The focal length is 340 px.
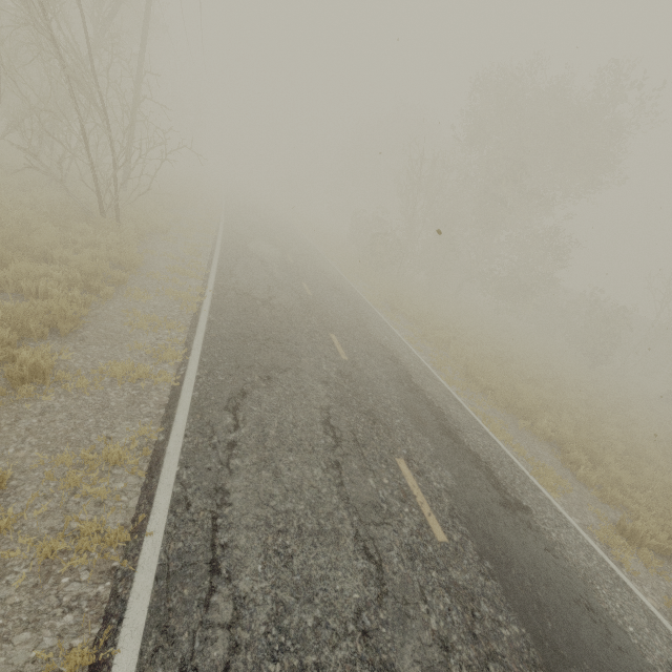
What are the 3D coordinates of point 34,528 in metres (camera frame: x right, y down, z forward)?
(-2.91, 1.86, 3.24)

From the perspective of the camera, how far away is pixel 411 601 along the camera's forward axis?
3.72m

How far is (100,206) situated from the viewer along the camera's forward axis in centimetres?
1082

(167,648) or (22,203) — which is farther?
(22,203)

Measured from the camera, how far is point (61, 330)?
5840 mm

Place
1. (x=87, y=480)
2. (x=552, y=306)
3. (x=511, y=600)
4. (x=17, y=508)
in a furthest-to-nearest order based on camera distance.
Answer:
(x=552, y=306)
(x=511, y=600)
(x=87, y=480)
(x=17, y=508)

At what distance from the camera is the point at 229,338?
7691 millimetres

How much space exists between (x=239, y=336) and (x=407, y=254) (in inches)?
831

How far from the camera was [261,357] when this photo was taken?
7.41 m

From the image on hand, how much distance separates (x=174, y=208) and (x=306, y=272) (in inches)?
380

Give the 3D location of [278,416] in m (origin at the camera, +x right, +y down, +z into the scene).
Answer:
(-0.99, 1.38, 5.79)

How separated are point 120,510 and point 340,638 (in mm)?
2574

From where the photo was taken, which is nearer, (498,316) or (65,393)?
(65,393)

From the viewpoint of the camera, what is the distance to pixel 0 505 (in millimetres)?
3287

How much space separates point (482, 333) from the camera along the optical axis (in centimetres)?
1927

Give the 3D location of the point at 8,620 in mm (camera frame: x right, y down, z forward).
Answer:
(-2574, 2235, 2645)

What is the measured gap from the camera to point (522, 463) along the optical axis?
318 inches

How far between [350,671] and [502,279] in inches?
1143

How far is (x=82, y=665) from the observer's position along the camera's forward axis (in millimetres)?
2512

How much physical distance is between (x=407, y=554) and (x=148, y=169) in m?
33.5

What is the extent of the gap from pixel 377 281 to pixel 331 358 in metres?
14.5

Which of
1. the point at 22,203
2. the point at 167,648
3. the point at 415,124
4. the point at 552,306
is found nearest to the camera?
the point at 167,648

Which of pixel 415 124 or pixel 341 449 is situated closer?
pixel 341 449
